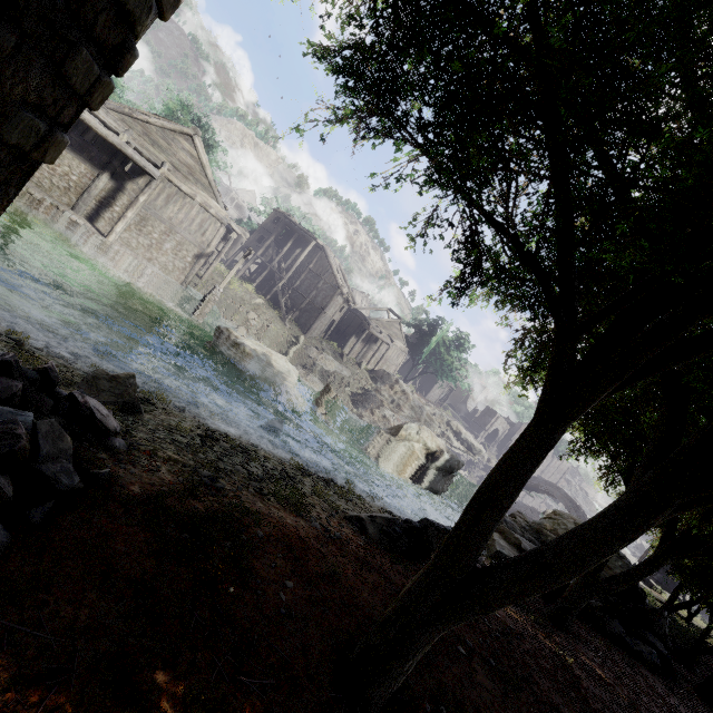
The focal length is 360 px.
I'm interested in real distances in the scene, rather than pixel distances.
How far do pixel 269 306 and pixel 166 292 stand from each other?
1536 cm

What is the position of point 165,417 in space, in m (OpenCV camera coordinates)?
(-4.38, 1.39, 8.16)

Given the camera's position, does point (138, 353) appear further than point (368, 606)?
Yes

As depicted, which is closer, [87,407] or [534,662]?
[87,407]

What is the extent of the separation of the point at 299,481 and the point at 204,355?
38.1 feet

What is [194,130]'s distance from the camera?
72.6 ft

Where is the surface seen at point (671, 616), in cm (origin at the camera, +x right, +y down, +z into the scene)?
(2407, 1990, 2727)

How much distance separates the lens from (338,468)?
1468 centimetres

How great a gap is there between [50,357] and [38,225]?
16.4 m

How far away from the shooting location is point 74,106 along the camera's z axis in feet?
12.3

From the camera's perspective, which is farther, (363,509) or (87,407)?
(363,509)

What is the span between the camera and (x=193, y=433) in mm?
8117

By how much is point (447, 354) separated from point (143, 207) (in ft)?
144

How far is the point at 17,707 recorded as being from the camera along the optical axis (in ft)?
6.72

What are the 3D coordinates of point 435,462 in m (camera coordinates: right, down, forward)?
(5.38, 7.29, 24.42)

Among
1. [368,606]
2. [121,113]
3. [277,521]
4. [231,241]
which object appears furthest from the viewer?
[231,241]

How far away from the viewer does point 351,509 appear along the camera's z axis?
30.9ft

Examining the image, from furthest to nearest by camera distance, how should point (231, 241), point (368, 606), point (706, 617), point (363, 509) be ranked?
point (706, 617), point (231, 241), point (363, 509), point (368, 606)

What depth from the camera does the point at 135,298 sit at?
1923 centimetres

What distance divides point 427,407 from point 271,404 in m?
33.8

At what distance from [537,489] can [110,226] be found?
6422 cm

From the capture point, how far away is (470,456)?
165 feet

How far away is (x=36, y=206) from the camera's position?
1917 cm
